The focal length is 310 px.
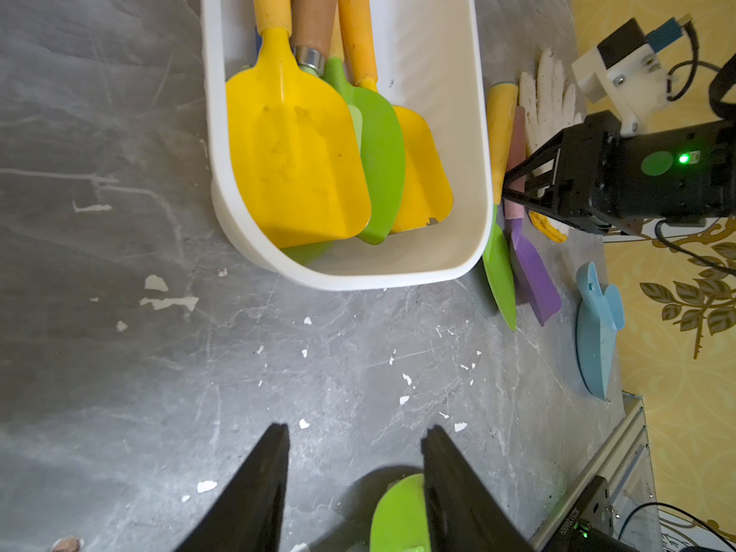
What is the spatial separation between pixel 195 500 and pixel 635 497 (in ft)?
2.10

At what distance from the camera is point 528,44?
39.6 centimetres

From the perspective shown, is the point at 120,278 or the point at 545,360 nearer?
the point at 120,278

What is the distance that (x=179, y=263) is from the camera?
0.479ft

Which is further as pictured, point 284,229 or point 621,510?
point 621,510

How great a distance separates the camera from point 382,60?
0.23 m

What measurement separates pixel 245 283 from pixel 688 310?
0.65 m

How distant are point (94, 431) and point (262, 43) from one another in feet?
0.60

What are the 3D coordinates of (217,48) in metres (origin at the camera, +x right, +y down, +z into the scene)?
(-0.051, -0.073, 0.099)

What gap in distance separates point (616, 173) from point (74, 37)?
33.1cm

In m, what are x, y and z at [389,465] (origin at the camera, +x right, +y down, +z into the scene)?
(0.014, 0.124, 0.220)

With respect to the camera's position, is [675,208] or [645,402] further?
[645,402]

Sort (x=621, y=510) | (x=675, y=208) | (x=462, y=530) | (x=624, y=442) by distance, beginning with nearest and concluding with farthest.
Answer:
1. (x=462, y=530)
2. (x=675, y=208)
3. (x=621, y=510)
4. (x=624, y=442)

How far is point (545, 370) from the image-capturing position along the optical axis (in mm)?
366

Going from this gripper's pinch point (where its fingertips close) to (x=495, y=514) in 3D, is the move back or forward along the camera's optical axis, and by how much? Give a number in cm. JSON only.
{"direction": "back", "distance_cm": 3.2}

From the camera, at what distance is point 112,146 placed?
0.431ft

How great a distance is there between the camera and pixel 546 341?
372mm

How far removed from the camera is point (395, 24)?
236 millimetres

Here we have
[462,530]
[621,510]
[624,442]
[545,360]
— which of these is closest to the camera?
[462,530]

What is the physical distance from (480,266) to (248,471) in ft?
0.88

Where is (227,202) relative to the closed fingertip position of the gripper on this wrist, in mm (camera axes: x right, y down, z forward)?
(-41, -71, 4)

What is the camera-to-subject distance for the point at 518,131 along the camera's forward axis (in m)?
0.34

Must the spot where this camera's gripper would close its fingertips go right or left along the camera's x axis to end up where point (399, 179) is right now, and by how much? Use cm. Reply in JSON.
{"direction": "right", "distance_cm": 2.5}

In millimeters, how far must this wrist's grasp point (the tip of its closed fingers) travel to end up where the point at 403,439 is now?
150

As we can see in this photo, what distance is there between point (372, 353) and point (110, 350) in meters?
0.15

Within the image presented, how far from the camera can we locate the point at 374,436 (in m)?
0.21

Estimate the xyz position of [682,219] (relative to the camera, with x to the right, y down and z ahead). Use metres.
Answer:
(0.211, -0.036, 0.220)
